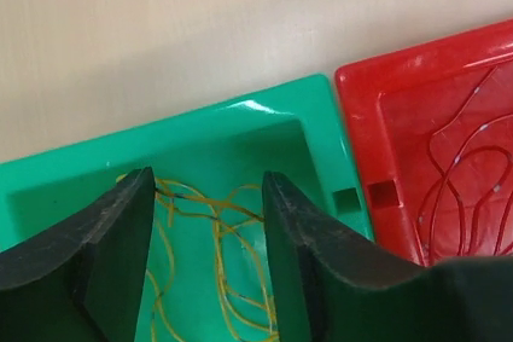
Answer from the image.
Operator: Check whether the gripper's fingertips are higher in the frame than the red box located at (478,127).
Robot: No
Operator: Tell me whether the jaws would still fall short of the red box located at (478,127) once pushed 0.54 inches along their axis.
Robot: Yes
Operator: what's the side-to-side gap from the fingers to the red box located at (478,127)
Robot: Right by 10.5 centimeters
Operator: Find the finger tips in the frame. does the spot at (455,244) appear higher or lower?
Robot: Lower
